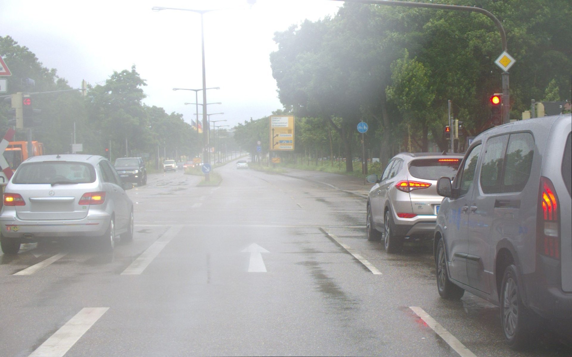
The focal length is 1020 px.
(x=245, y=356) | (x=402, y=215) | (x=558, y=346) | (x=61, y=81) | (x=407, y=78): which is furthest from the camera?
(x=407, y=78)

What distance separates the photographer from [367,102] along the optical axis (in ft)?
243

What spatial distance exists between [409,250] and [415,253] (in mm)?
108

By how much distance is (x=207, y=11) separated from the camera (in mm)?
57433

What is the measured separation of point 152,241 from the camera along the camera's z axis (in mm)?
18548

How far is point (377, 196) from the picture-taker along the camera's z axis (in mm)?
15865

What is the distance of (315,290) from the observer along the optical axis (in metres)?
11.5

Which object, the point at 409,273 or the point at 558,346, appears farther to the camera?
the point at 409,273

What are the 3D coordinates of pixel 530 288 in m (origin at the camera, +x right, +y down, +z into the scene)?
(1.77, 0.81, 7.32)

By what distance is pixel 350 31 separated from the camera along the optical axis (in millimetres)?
67516

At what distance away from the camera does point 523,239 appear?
7290mm

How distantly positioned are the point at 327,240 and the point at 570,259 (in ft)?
38.9

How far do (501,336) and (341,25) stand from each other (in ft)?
219

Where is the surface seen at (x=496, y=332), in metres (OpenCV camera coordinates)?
(1.50, 1.11, 7.24)

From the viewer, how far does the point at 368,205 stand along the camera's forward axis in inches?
625

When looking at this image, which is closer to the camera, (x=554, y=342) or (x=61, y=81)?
(x=554, y=342)

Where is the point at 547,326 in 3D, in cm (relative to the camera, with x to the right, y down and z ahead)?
(185, 106, 719)

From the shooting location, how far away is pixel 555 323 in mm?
7187

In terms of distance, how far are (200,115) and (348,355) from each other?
165ft

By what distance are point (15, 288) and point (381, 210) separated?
28.6 ft

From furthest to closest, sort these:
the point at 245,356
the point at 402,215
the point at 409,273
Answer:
the point at 402,215
the point at 409,273
the point at 245,356

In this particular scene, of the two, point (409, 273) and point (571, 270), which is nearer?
point (571, 270)

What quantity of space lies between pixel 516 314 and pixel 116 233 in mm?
9970
